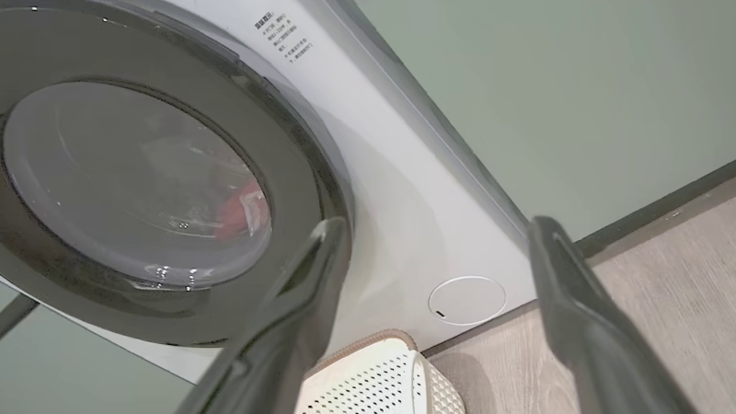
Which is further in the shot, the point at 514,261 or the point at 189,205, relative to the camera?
the point at 189,205

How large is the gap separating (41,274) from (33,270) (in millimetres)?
11

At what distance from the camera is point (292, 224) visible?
57.1cm

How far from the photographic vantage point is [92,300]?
683mm

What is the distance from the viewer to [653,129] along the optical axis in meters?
0.494

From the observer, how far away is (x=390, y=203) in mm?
572

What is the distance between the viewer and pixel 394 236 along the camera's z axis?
1.988 ft

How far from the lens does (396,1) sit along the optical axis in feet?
1.437

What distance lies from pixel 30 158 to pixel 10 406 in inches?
26.60

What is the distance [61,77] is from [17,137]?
0.485 feet

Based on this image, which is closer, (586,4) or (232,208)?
(586,4)

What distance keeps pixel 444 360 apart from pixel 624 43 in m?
0.564

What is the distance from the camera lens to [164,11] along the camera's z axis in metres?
0.455

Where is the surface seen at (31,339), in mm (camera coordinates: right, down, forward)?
(-567, 224, 841)

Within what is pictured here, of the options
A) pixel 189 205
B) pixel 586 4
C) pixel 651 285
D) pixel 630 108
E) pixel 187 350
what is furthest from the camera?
pixel 187 350

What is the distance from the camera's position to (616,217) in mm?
577

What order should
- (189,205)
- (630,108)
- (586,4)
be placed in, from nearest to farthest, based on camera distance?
1. (586,4)
2. (630,108)
3. (189,205)

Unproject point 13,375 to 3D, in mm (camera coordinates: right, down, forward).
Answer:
(-656, 314, 922)

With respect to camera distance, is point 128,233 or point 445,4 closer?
point 445,4

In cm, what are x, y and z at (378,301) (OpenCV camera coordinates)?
(1.8, 14.4, 69.1)

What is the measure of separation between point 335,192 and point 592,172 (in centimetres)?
32.2

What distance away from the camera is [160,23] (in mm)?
434

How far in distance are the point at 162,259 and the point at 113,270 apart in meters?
0.062
